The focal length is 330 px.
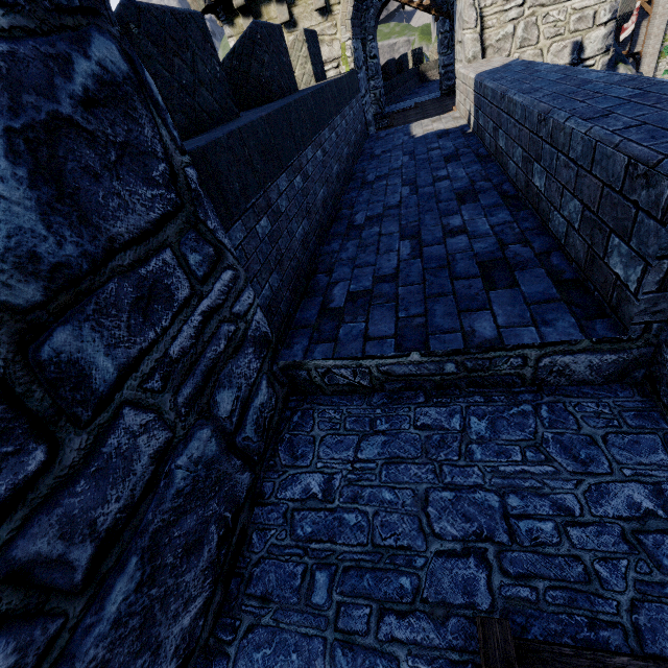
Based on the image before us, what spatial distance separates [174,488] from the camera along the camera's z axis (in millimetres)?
1756

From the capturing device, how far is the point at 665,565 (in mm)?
1690

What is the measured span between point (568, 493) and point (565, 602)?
59cm

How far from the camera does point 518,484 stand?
214cm

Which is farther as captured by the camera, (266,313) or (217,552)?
(266,313)

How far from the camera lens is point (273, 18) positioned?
9016mm

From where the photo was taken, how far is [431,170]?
6.11 meters

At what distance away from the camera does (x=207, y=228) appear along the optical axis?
2219 mm

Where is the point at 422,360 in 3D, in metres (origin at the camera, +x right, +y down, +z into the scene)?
(0.70, 0.21, 2.67)

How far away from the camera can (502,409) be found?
2564 millimetres

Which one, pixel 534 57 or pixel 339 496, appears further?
pixel 534 57

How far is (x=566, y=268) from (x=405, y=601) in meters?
2.87

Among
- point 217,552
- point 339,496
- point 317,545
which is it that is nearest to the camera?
point 217,552

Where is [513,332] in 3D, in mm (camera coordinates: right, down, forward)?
(1349, -12, 2518)

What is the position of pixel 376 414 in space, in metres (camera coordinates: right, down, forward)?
(0.36, 0.69, 2.83)

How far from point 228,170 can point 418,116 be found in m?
13.7

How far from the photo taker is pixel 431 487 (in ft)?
7.43

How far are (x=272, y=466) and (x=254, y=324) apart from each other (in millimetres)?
1162

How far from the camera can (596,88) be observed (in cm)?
336

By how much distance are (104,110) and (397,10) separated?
104845mm

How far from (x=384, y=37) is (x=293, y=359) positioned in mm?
93055

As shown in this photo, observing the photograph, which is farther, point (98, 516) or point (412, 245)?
point (412, 245)

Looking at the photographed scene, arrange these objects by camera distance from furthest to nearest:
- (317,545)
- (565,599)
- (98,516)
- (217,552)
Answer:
(317,545) > (217,552) > (565,599) > (98,516)
